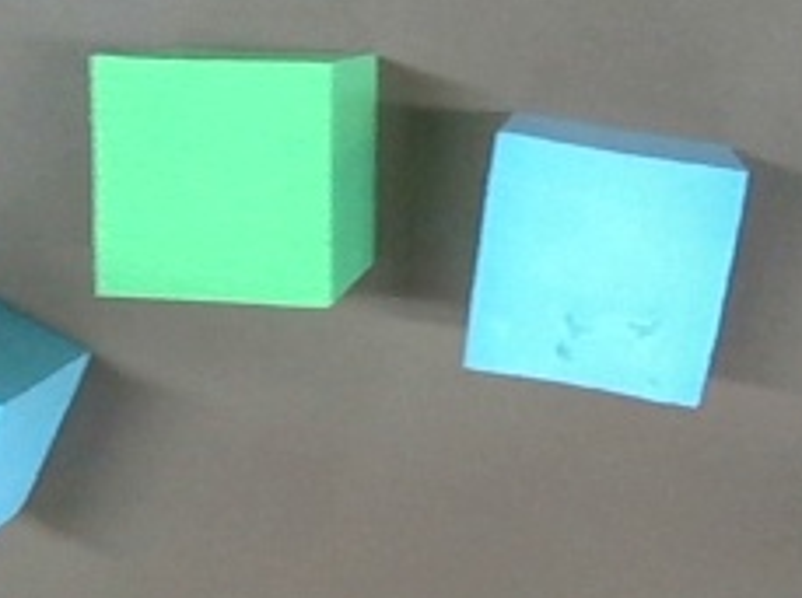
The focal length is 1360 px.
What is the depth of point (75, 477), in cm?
42.4
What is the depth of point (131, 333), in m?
0.41
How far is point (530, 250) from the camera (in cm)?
33.1
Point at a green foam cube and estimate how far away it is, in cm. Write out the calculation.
Location: (239, 173)
Edge pixels: (234, 57), (234, 302)
Apparent span = 302 − 57 = 245 px
Real span ≈ 6.0 cm
Distance from the camera = focal length × real span ÷ apparent span = 1360 × 6.0 ÷ 245 = 33.3 cm
